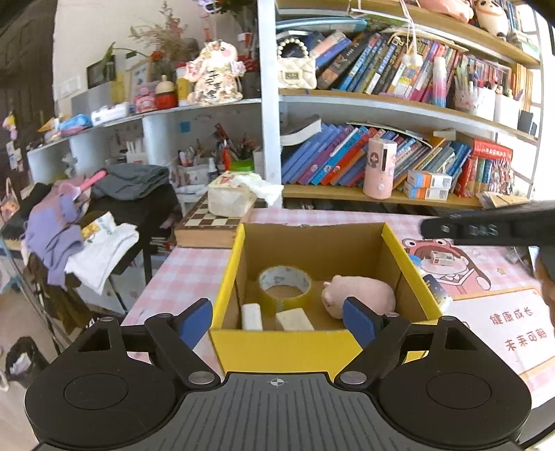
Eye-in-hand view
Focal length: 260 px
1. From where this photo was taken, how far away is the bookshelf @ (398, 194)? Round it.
73 centimeters
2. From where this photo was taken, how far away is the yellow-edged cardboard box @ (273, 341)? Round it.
23 centimeters
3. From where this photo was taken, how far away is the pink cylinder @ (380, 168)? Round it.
65 centimeters
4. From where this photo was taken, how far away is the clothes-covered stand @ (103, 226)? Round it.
58 centimeters
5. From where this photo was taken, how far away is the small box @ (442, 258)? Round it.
50 centimeters
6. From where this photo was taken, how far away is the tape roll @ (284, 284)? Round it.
45 centimeters
